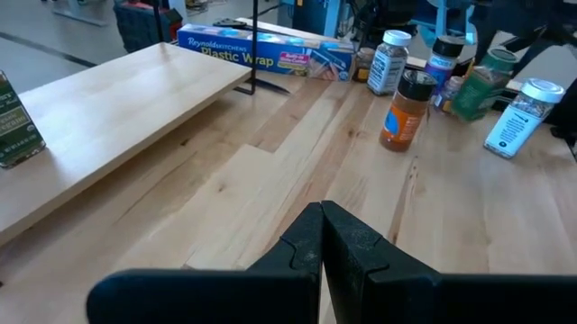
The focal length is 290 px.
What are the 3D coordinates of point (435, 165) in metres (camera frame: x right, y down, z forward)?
(0.201, 0.001, 0.405)

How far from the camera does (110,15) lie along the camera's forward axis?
319.2 centimetres

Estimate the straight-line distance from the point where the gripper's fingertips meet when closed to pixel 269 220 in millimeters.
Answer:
207

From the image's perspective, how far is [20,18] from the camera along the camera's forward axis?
290.3 centimetres

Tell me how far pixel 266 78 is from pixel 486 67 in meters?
0.359

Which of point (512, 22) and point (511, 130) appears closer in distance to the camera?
point (512, 22)

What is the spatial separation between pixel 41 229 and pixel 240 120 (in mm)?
268

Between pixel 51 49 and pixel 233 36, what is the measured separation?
2.844m

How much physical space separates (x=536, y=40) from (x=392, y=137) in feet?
0.680

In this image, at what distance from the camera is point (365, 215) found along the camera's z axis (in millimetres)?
326

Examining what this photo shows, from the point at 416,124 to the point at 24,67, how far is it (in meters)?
3.002

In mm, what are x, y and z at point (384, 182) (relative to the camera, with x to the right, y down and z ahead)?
(119, 23, 370)

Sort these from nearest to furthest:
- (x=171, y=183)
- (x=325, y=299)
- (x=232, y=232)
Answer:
1. (x=325, y=299)
2. (x=232, y=232)
3. (x=171, y=183)

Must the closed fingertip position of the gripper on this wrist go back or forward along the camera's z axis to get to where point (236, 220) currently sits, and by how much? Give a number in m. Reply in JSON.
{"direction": "forward", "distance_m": 0.196}

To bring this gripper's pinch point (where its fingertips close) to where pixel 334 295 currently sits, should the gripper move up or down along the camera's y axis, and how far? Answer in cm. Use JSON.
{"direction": "down", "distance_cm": 1.9}

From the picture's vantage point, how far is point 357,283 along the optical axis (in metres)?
0.063

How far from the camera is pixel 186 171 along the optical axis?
35.3cm

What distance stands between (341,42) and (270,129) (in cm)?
26.3

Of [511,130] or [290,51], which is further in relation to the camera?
[290,51]

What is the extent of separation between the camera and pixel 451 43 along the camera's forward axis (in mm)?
460

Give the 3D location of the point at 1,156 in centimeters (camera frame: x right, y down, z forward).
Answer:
(-26.2, -0.8, 26.2)

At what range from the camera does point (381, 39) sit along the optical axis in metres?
0.571

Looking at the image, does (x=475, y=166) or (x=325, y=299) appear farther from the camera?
(x=475, y=166)

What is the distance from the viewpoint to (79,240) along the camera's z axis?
0.892 feet

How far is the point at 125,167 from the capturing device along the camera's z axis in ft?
1.141

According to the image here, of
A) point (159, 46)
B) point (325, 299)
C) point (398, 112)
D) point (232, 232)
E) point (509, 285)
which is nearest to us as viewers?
point (509, 285)

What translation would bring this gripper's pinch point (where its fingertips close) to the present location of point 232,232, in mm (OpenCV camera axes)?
(-69, 50, 184)
